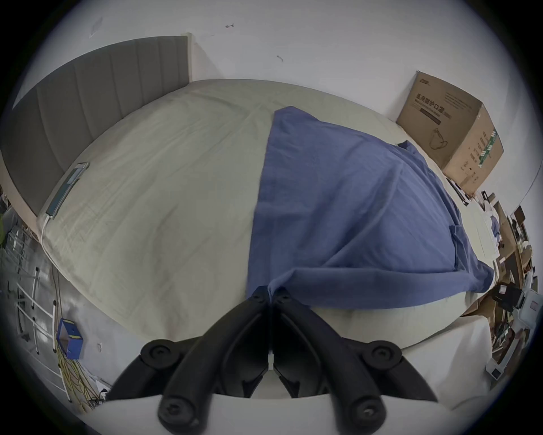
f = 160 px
What depth does the camera see pixel (156,213) at?
Depth: 16.1 cm.
Tell me how far into the scene pixel (159,235) sits, measured from the camera.
Around 14.7 cm.
Estimate how far pixel (253,185) lies from pixel (318,320) in the physical scene.
Looks like 17.2 cm.
By how much does the camera's distance to pixel (253,185) exceed its distance to pixel (318,320)?
13.8 cm more distance.
